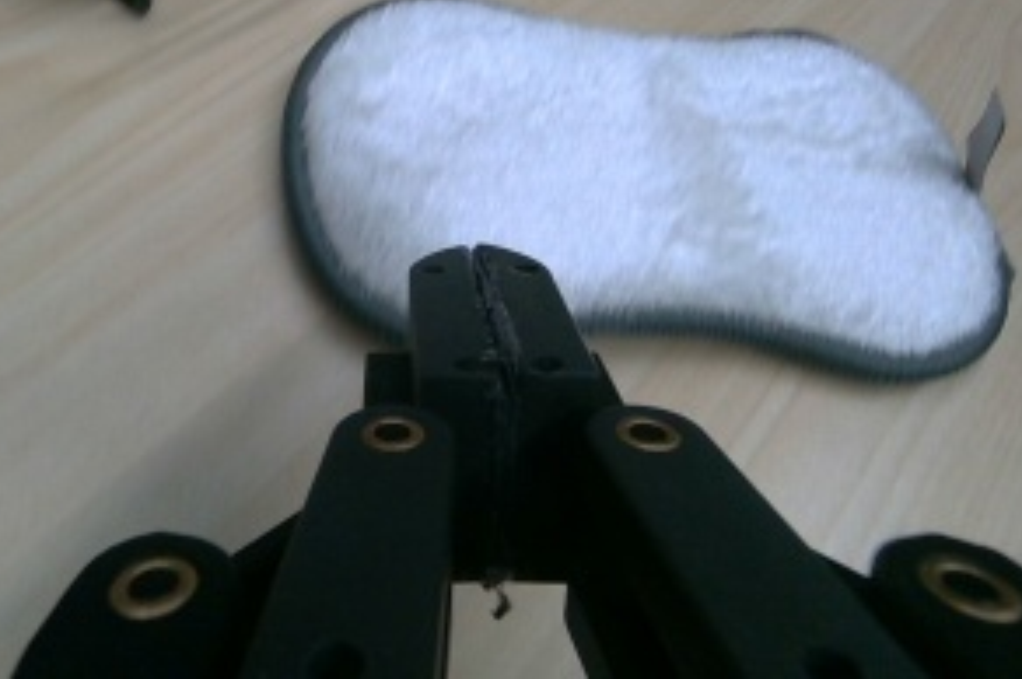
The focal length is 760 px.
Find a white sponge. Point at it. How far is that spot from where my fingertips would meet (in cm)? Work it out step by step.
Where the fingertips would meet: at (470, 309), depth ~ 11.4 cm
White sponge: at (722, 180), depth ~ 18.0 cm
Ahead = object depth - fingertip depth = 18.0 - 11.4 = 6.6 cm
Right of the fingertips ~ 6.5 cm
Down from the fingertips ~ -2.6 cm
Distance = sqrt(ahead**2 + right**2 + down**2) = sqrt(6.6**2 + 6.5**2 + (-2.6)**2) = 9.6 cm
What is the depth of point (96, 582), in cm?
5.6
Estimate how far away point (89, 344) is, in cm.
14.6
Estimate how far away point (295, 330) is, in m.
0.15
